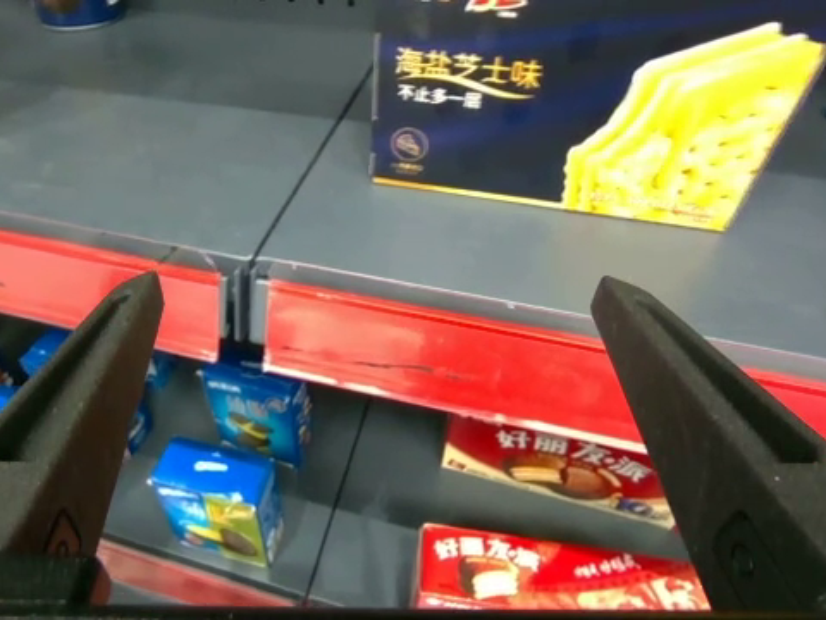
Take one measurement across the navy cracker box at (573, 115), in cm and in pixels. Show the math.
Physical span ≈ 17.8 cm
Edges: (374, 115), (790, 115)
Span in pixels = 790 - 374 = 416 px
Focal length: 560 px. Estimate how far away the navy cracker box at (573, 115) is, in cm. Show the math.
Distance from the camera = focal length · physical span / span in pixels = 560 · 17.8 / 416 = 24.0 cm
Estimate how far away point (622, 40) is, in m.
0.233
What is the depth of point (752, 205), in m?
0.285
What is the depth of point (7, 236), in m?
0.272
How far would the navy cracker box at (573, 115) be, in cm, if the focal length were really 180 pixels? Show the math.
Distance from the camera = focal length · physical span / span in pixels = 180 · 17.8 / 416 = 7.7 cm
